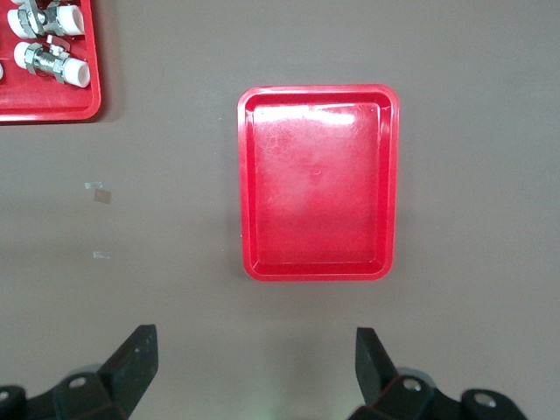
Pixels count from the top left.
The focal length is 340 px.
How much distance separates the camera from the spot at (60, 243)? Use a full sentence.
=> Relative to the camera, the spot at (60, 243) sits at a depth of 632 mm.
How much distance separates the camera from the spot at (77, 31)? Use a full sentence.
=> Relative to the camera, the spot at (77, 31) sits at a depth of 535 mm.
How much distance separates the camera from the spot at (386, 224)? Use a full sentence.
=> Relative to the camera, the spot at (386, 224) sits at a depth of 585 mm.
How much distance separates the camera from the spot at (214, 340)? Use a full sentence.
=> Relative to the camera, the spot at (214, 340) sits at a depth of 661 mm.
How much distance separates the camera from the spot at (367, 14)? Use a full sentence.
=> Relative to the camera, the spot at (367, 14) sits at a depth of 548 mm.
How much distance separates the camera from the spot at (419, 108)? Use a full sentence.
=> Relative to the camera, the spot at (419, 108) sits at a depth of 573 mm.
